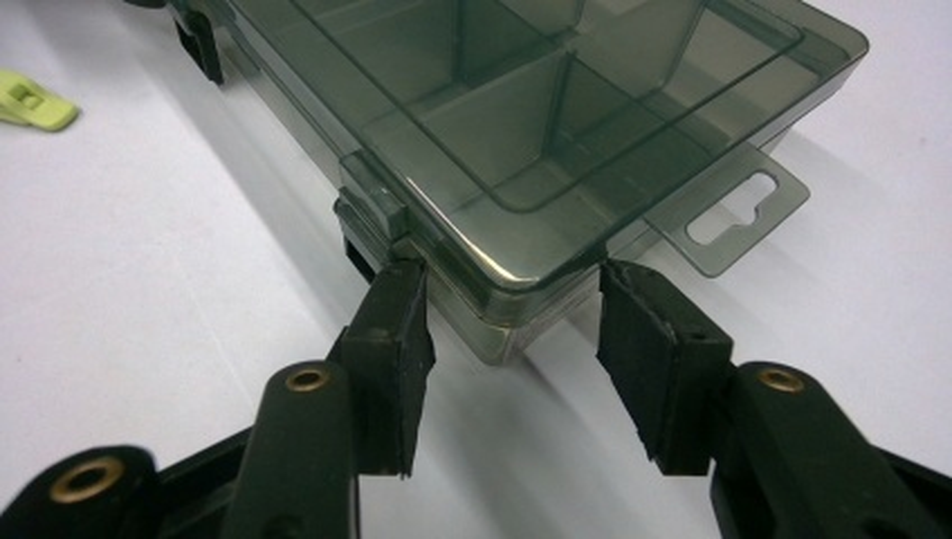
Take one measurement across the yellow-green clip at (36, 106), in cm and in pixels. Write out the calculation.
Physical span ≈ 1.4 cm
Edge pixels: (32, 126), (41, 86)
Span in the image = √((41 - 32)² + (126 - 86)²) = 41 px
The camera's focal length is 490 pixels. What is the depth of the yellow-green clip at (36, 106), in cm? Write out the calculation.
Depth = focal length · physical span / span in the image = 490 · 1.4 / 41 = 16.7 cm
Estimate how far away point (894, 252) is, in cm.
15.3
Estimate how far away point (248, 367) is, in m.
0.125
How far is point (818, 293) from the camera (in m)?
0.144
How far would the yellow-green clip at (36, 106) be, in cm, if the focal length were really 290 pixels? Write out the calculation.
Depth = focal length · physical span / span in the image = 290 · 1.4 / 41 = 9.9 cm
